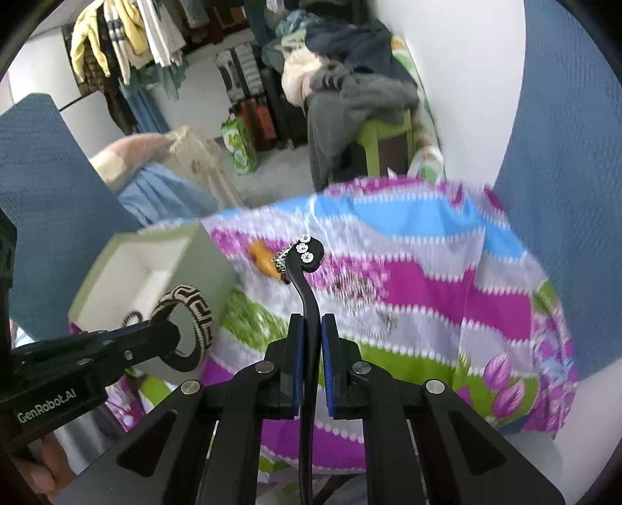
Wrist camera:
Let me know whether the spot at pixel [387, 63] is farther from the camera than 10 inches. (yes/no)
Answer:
yes
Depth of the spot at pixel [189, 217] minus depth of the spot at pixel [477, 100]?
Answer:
10.7 inches
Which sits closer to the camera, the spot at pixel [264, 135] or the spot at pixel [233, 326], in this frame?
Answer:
the spot at pixel [233, 326]
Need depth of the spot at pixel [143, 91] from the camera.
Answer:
57.0 inches
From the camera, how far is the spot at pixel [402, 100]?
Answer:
19.5 inches
